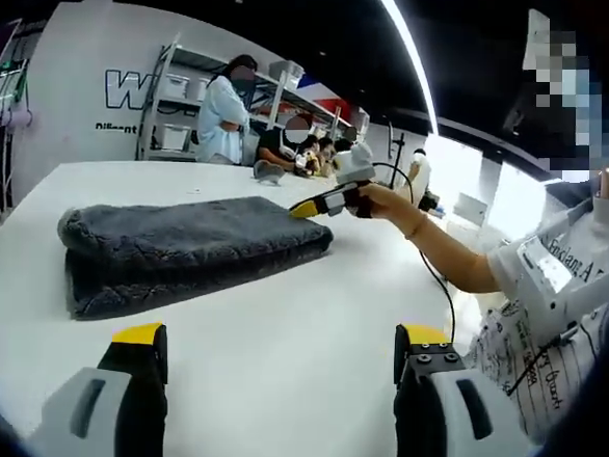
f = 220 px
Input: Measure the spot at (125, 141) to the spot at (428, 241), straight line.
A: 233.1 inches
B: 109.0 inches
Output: B
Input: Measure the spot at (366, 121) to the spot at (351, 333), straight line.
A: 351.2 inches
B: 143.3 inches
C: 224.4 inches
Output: C
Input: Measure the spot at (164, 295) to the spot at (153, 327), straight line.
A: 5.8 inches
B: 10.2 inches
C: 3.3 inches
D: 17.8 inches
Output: C
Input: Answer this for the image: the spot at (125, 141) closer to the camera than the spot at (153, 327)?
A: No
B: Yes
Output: A
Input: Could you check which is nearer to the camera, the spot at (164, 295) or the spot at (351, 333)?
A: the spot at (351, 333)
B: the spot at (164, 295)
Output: B
